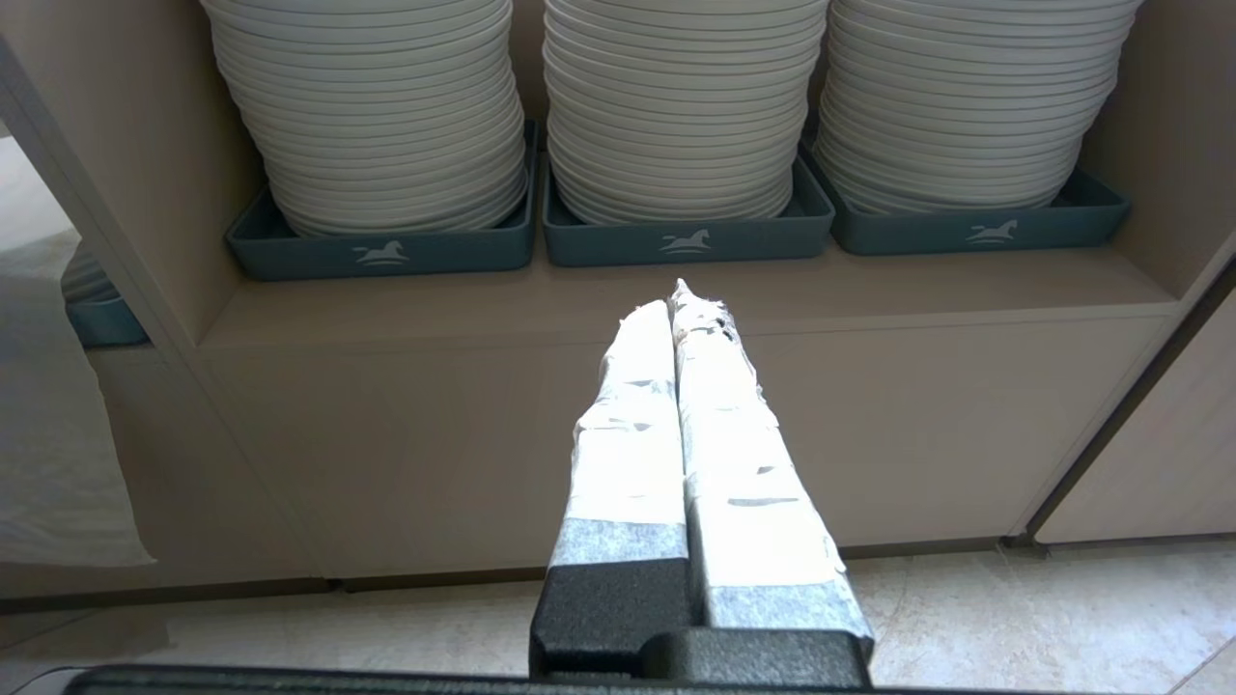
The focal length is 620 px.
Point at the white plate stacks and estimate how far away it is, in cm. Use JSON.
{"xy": [675, 106], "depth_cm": 46.7}
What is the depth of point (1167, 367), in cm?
54.1
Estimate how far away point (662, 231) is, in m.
0.526
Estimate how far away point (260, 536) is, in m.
0.628
